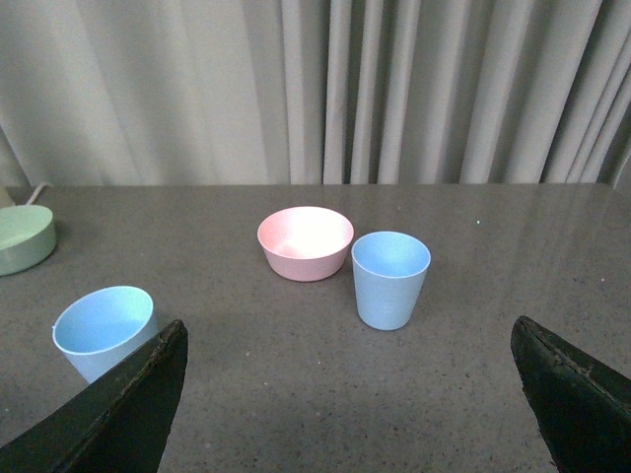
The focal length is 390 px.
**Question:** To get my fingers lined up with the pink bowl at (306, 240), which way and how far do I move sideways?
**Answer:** My estimate is 23 millimeters left.

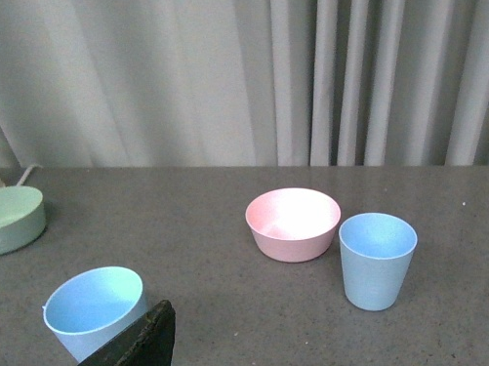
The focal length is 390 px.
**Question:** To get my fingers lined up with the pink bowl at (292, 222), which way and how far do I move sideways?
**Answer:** My estimate is 23 millimeters left.

